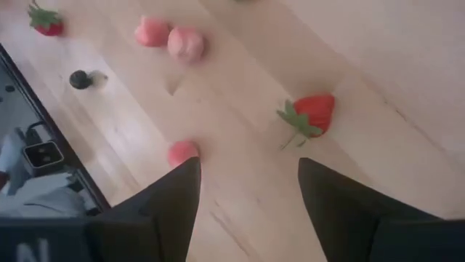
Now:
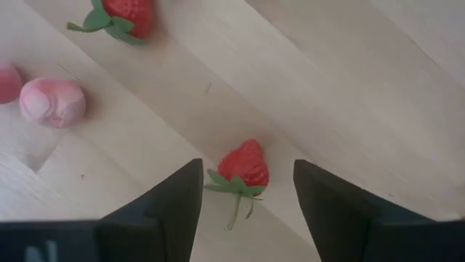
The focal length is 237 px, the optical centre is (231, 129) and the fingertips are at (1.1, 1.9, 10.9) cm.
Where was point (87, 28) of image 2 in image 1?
out of view
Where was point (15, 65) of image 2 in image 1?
[166, 22]
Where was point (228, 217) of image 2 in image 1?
[283, 140]
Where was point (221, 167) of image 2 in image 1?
[295, 104]
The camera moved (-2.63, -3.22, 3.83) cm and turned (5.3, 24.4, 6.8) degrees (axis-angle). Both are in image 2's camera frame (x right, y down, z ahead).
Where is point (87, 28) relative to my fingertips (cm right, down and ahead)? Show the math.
Same point in image 1: out of view, so can't triangulate
Estimated depth ~ 13.1 cm
Right of the camera = (x - centre x) * depth / focal length = (87 - 231) * 13.1 / 237 = -8.0 cm
Down from the camera = (y - centre y) * depth / focal length = (28 - 129) * 13.1 / 237 = -5.6 cm
From the fingertips = (right, down, depth) - fingertips = (-8.0, -5.6, 13.1) - (1.1, 1.9, 10.9) = (-9.1, -7.5, 2.2) cm
Is that point where the fingertips would close? no
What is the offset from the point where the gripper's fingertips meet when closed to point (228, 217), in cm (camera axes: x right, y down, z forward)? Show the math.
Same point in image 1: (283, 140)
Lens distortion: small
Without the rotation = (283, 140) rotated by (-5.3, -24.4, -6.8) degrees = (183, 162)
Parallax in y = 162 - 217 = -55 px
Pixels from centre = 162 - 129 = 33 px
Depth = (focal length * move down - pixels from centre * move ahead) / parallax = (237 * (-3.22) - 33 * 3.83) / (-55) = (-763.14 - 126.39) / (-55) = -889.53 / (-55) = 16.2 cm
Right of the camera = (x - centre x) * depth / focal length = (228 - 231) * 16.2 / 237 = -0.2 cm
Down from the camera = (y - centre y) * depth / focal length = (217 - 129) * 16.2 / 237 = 6.0 cm
From the fingertips = (right, down, depth) - fingertips = (-0.2, 6.0, 16.2) - (1.1, 1.9, 10.9) = (-1.3, 4.1, 5.3) cm
Is that point where the fingertips would close? no
